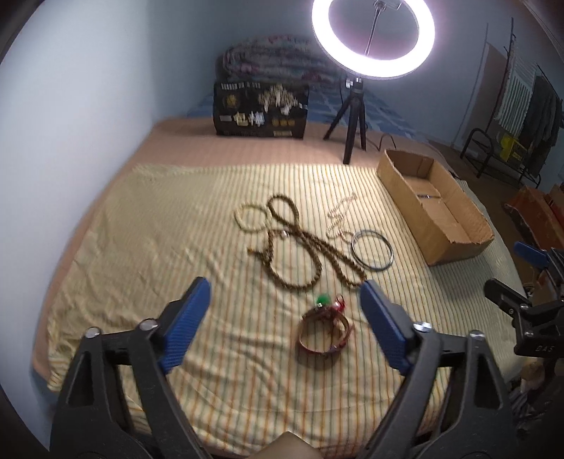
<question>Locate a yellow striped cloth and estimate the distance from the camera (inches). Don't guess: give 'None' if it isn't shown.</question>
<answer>(x=141, y=265), 10 inches</answer>
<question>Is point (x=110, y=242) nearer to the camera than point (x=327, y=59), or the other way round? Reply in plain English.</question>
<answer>Point (x=110, y=242) is closer to the camera.</answer>
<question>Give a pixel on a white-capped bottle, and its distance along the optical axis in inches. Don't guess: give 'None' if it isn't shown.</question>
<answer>None</answer>
